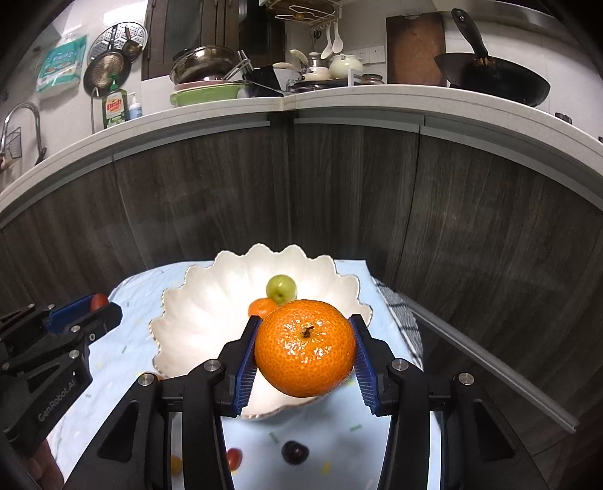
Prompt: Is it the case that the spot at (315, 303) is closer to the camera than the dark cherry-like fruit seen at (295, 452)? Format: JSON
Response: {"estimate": true}

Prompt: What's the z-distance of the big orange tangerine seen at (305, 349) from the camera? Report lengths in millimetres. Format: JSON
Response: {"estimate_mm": 82}

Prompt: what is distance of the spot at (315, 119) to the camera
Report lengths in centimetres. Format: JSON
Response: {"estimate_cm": 45.5}

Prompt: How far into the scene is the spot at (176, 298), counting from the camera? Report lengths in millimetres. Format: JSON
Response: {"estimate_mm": 302}

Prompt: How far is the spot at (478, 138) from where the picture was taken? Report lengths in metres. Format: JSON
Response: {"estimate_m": 0.212}

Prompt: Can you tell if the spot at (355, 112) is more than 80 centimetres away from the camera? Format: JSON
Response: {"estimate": false}

